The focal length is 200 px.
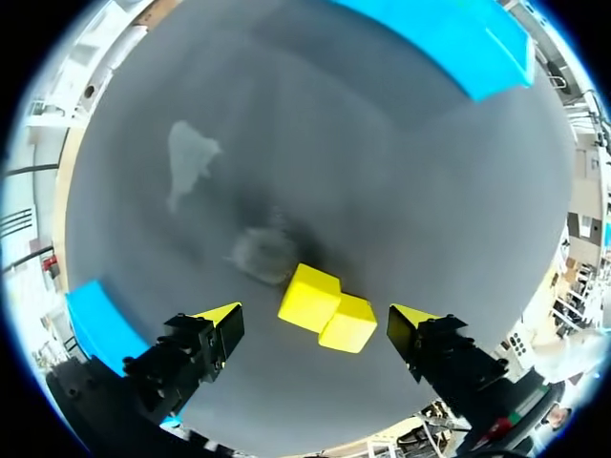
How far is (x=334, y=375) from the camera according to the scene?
0.165 metres

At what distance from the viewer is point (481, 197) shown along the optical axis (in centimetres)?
12.9

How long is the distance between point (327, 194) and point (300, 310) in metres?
0.077

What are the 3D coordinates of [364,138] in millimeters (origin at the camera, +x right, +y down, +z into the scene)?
(34, -65, 125)

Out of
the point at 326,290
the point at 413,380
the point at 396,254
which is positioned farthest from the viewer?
the point at 413,380

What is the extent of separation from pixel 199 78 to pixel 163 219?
0.129 metres

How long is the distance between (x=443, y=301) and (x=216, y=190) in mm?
210

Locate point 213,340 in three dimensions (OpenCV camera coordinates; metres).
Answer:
(-0.047, 0.050, 0.075)

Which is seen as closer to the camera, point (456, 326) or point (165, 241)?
point (456, 326)

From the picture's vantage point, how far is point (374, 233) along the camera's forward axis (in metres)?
0.137

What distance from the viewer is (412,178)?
0.129 metres

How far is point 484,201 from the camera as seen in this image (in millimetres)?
130

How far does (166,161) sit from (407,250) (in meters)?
0.207

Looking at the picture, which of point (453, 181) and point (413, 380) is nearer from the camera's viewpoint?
point (453, 181)

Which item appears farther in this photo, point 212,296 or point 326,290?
point 212,296

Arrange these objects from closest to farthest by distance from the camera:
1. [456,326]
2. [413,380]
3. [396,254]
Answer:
[456,326]
[396,254]
[413,380]

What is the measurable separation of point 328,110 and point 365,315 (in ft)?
0.465

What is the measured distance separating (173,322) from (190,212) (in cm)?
9.3

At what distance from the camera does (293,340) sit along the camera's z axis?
0.512ft

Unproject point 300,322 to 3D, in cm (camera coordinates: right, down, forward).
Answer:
(-0.9, 5.5, 11.5)

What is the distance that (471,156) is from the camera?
0.403ft

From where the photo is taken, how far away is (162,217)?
137mm

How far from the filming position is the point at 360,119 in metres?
0.122
